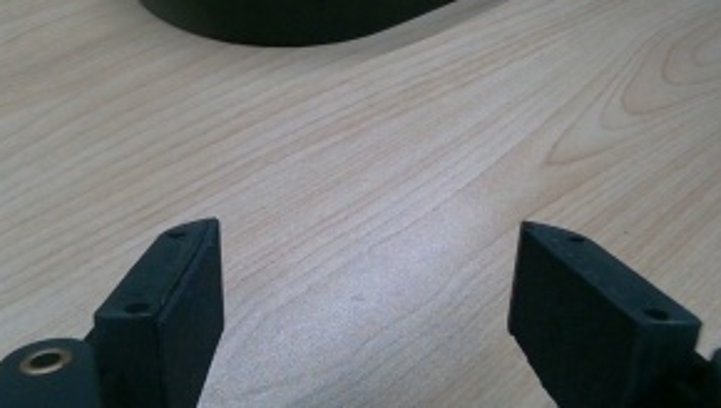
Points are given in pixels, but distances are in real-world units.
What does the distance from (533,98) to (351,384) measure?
13.2cm

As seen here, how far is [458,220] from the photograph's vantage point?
164mm

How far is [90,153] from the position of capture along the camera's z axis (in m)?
0.171

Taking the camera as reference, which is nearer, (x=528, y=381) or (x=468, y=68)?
(x=528, y=381)

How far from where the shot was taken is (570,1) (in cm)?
25.8

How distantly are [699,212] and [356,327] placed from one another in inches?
4.51

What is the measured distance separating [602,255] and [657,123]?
5.40 inches

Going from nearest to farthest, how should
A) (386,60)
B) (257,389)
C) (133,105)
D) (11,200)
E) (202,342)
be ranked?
(202,342)
(257,389)
(11,200)
(133,105)
(386,60)

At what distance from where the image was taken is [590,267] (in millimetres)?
84

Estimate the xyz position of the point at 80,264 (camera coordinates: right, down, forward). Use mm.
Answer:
(-77, 17, 143)

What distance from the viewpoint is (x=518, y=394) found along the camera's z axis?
0.129 metres

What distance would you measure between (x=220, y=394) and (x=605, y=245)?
0.116m

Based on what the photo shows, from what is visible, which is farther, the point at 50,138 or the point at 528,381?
the point at 50,138

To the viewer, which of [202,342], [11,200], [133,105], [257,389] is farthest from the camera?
[133,105]

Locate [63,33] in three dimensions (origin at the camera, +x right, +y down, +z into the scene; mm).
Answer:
(-122, -70, 215)

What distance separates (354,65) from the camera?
0.699 feet

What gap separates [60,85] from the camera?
0.193 metres

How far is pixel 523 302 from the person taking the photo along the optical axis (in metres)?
0.098

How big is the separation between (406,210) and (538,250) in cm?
7.4

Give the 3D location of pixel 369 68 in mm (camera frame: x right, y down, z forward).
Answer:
(3, -52, 213)

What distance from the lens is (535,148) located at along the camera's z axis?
0.619 feet

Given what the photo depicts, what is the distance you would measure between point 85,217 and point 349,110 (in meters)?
0.095

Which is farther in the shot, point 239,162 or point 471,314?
point 239,162
